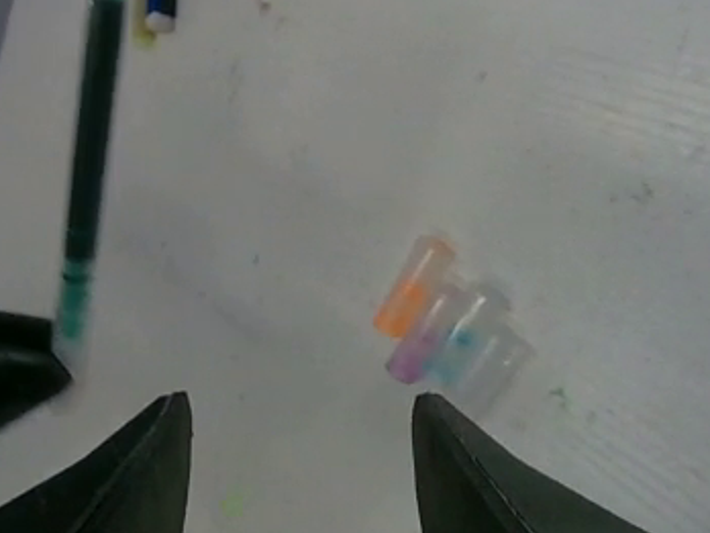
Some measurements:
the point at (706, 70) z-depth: 23.2 cm.
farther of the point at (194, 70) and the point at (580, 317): The point at (194, 70).
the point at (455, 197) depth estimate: 29.0 cm.
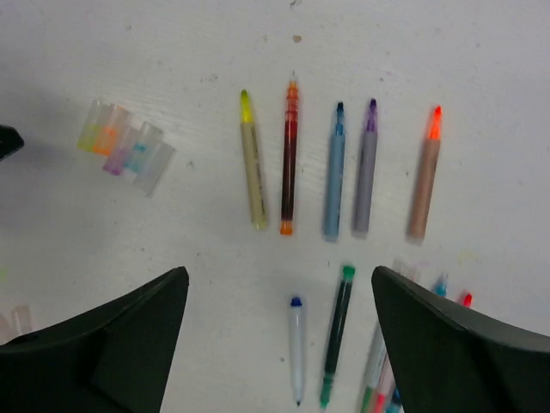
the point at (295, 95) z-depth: 25.0 cm.
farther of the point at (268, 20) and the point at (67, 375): The point at (268, 20).
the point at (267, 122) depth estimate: 25.8 cm.
